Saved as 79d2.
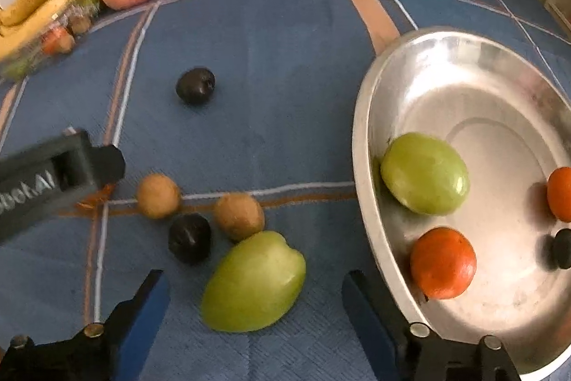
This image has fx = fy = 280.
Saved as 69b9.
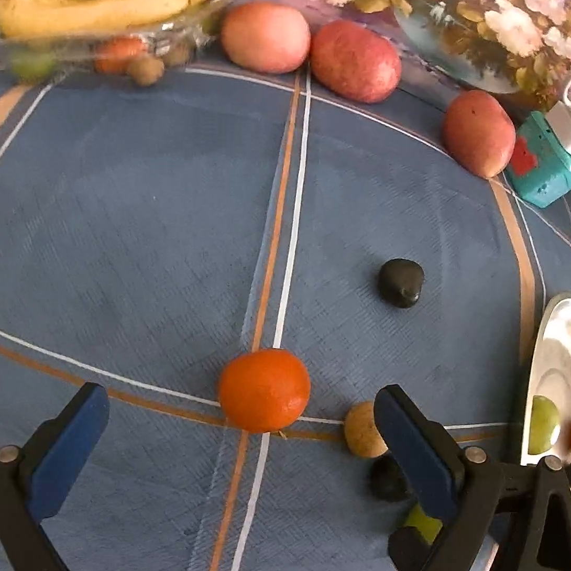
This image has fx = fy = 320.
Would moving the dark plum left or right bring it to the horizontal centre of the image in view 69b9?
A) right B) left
B)
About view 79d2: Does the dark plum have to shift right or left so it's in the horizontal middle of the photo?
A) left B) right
B)
